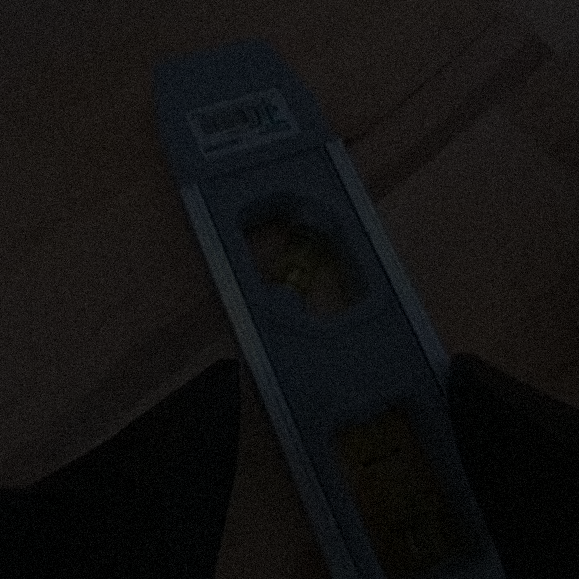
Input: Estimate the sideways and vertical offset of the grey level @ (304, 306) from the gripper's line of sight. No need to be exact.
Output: Left by 1 cm and up by 2 cm
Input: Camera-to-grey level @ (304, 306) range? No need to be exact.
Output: ~10 cm
